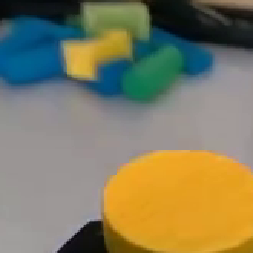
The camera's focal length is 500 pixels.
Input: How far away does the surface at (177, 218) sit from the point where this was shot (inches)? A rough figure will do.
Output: About 3 in from the camera.
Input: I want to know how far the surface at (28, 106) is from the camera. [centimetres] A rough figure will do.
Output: That's 43 cm.
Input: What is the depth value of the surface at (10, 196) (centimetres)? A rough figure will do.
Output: Somewhere near 34 cm.
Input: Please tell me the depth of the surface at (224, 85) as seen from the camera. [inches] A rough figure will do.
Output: Roughly 18 in from the viewpoint.
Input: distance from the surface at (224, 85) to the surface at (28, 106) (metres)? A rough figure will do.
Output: Approximately 0.18 m.
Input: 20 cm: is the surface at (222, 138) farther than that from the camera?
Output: yes
